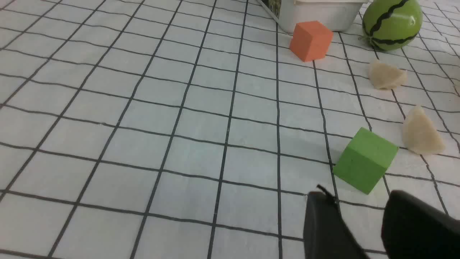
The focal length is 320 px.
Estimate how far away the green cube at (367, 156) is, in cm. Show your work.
Actual size ≈ 4.7 cm
Edges: (350, 184), (380, 136)
Size in the image = sqrt((380 - 350)^2 + (184 - 136)^2) = 57 px
Distance = focal length * actual size / size in the image = 320 * 4.7 / 57 = 26.4 cm
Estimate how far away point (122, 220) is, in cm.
21.8
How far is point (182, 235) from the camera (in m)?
0.22
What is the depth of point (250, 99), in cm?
33.3
